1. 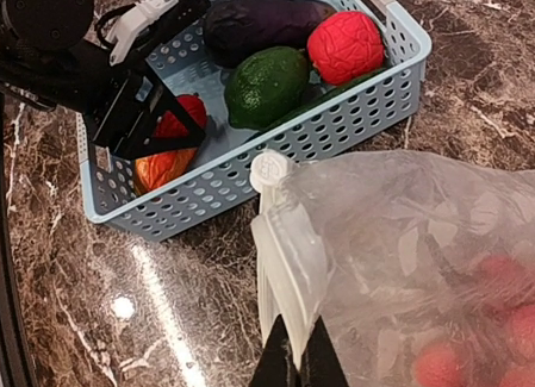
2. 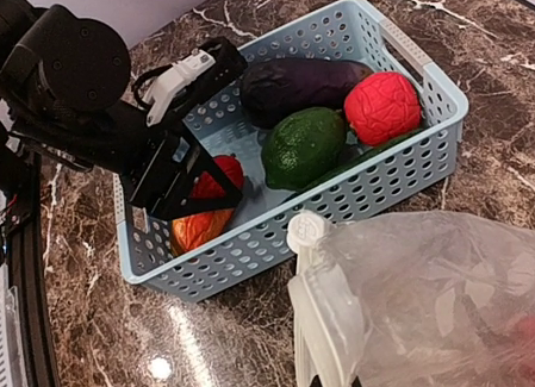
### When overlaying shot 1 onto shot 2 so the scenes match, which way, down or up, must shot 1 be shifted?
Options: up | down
down

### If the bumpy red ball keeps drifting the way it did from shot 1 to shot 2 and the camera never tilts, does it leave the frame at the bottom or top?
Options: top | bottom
bottom

